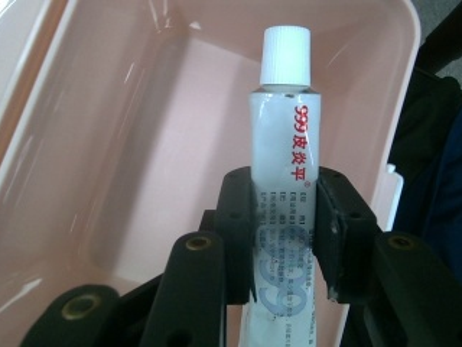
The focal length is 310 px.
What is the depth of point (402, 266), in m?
0.062
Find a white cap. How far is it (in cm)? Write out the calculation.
Pixel: (285, 61)
Endpoints: (284, 85), (286, 26)
Apparent size = √((286 − 284)² + (85 − 26)²) = 59 px
Actual size ≈ 1.6 cm
Depth = focal length × actual size ÷ apparent size = 310 × 1.6 ÷ 59 = 8.4 cm
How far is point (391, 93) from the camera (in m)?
0.164
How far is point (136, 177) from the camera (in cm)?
25.0
